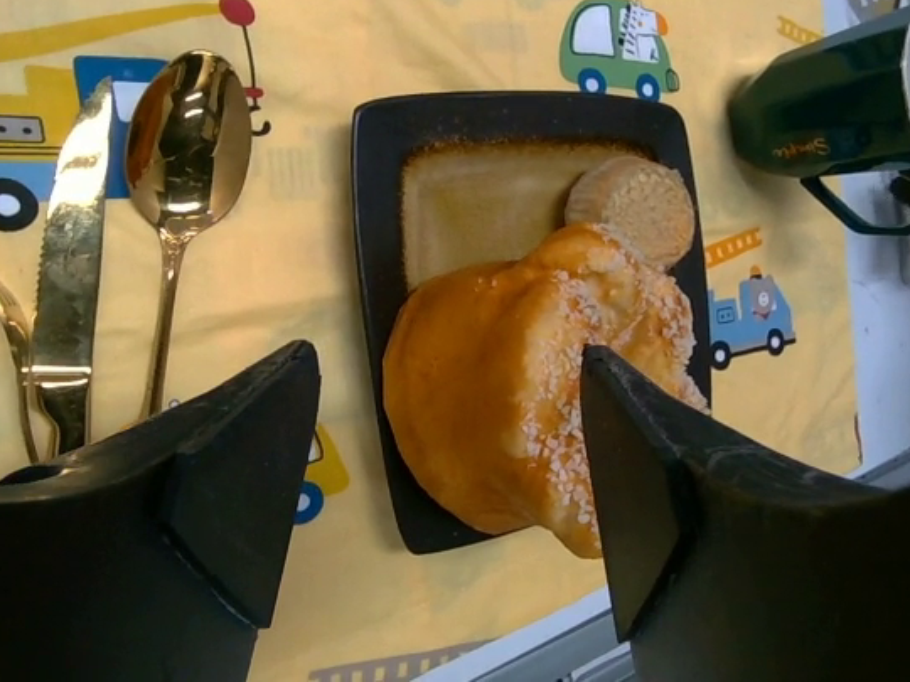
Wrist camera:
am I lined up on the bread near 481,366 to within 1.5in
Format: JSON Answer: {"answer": false}
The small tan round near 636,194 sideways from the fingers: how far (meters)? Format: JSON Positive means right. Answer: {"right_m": 0.083}
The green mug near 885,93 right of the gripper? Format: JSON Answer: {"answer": true}
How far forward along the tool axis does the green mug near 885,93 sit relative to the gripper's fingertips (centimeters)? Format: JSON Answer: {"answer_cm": 19.7}
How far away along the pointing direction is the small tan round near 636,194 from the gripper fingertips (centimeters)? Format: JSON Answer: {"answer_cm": 15.1}
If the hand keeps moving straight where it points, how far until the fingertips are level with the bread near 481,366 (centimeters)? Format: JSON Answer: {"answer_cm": 4.0}
